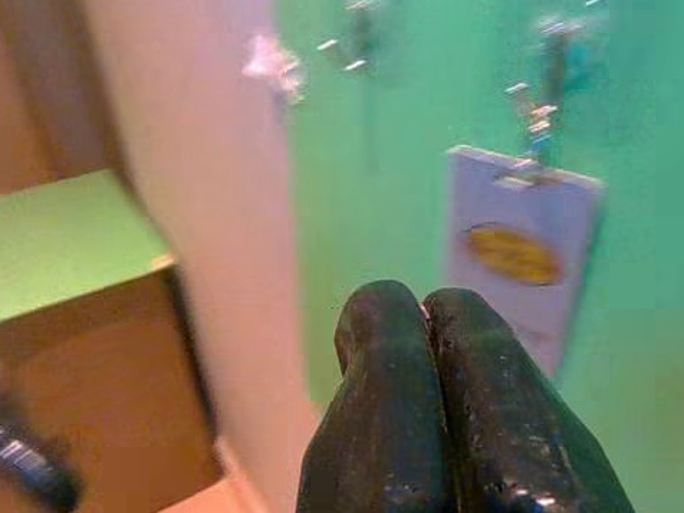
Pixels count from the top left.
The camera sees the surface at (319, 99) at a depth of 0.288 m.
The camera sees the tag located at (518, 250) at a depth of 0.191 m.
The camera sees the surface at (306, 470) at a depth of 0.064 m.
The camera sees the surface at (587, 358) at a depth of 0.187 m.
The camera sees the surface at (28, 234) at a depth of 0.894 m.
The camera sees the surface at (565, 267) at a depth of 0.182 m.
